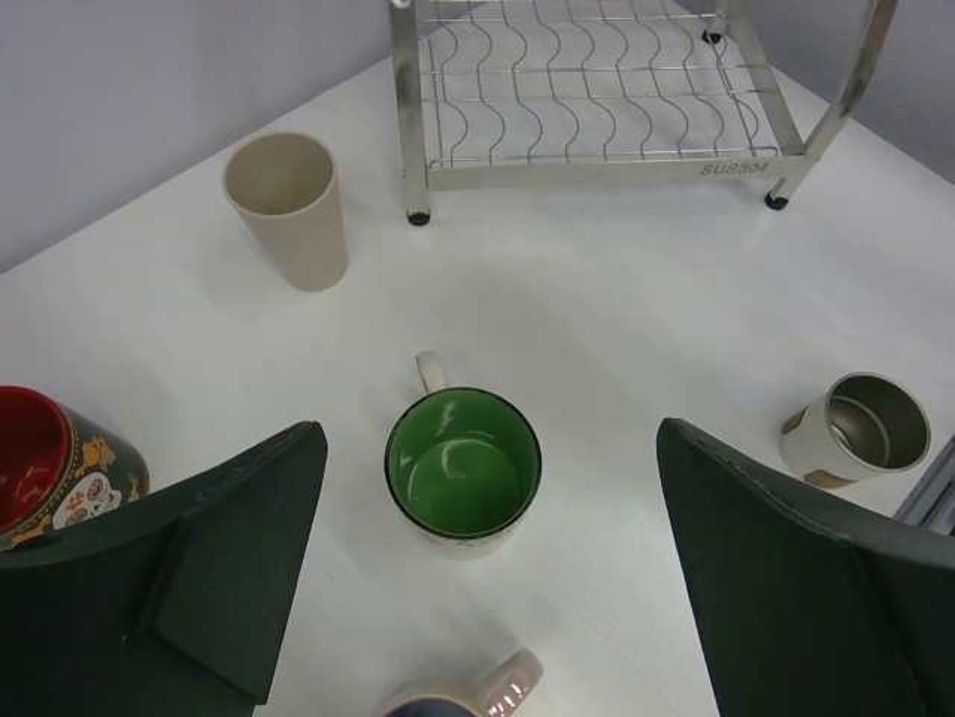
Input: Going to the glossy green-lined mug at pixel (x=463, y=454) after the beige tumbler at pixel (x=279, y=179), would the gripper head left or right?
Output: Right.
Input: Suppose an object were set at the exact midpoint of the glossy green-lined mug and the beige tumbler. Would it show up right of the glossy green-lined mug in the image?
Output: No.
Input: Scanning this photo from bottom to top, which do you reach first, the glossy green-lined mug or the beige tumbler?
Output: The glossy green-lined mug.
